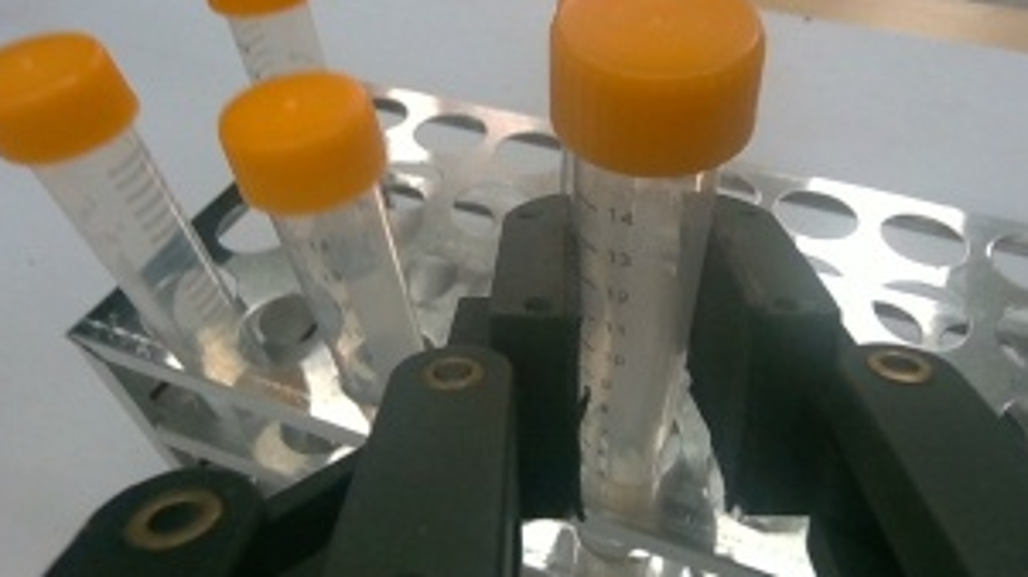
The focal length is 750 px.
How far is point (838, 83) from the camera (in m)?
0.35
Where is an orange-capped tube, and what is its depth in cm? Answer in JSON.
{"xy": [302, 138], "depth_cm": 9.6}
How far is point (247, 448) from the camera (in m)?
0.16
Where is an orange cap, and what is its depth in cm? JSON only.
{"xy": [49, 104], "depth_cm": 10.7}
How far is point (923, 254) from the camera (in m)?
0.17
